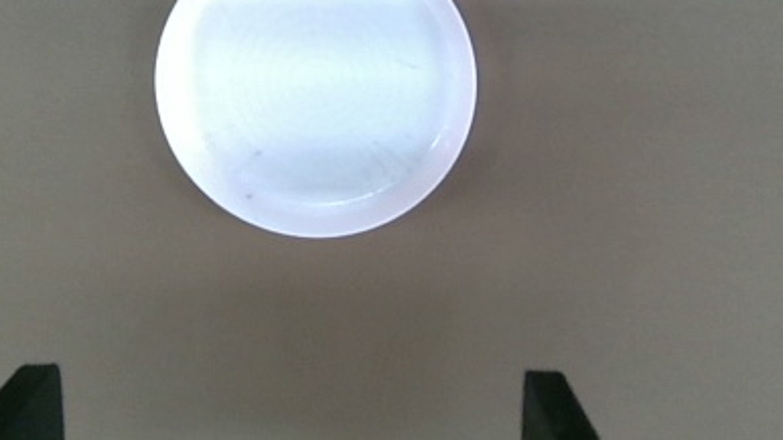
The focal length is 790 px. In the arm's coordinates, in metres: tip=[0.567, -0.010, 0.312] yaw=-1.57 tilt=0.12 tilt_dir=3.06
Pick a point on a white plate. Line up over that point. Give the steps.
White plate: at (317, 76)
Spot straight below the gripper: (333, 82)
Error right in the image ≈ -0.010 m
Error up in the image ≈ 0.003 m
Image right, in the arm's axes = (cos(yaw), sin(yaw)) = (cos(-1.57), sin(-1.57)) = (0.001, -1.000)
Image up, in the arm's axes = (-sin(yaw), cos(yaw)) = (1.000, 0.001)
Move = error right × image right + error up × image up = -0.010 × (0.001, -1.000) + 0.003 × (1.000, 0.001) = (0.003, 0.010) m
Goal = tip + move = (0.567, -0.010) + (0.003, 0.010) = (0.570, 0.000) m
Length of the move = √(0.003² + 0.010²) = 0.010 m
Lined up to begin with (within 0.02 m)? 0.010 < 0.02, so yes
